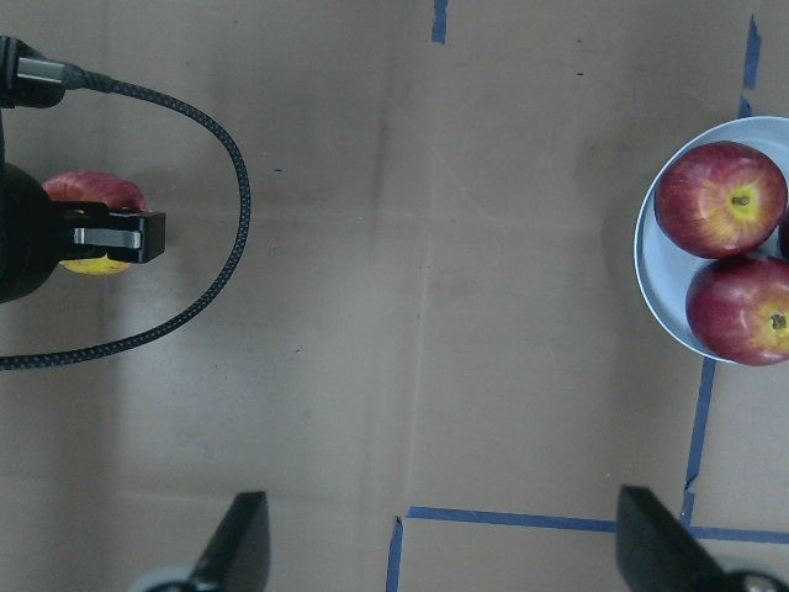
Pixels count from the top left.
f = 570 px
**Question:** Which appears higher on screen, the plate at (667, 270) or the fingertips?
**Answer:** The plate at (667, 270).

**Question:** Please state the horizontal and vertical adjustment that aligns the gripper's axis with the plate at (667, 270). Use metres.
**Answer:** 0.192 to the right / 0.050 up

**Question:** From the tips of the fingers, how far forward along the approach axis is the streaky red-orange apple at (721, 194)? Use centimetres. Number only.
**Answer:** 21.9

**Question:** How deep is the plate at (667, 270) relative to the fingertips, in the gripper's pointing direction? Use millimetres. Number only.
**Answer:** 284

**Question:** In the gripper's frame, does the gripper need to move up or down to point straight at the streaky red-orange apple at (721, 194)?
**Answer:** up

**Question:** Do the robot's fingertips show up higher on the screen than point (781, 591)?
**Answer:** Yes.

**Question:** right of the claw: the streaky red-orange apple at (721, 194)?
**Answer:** Yes.

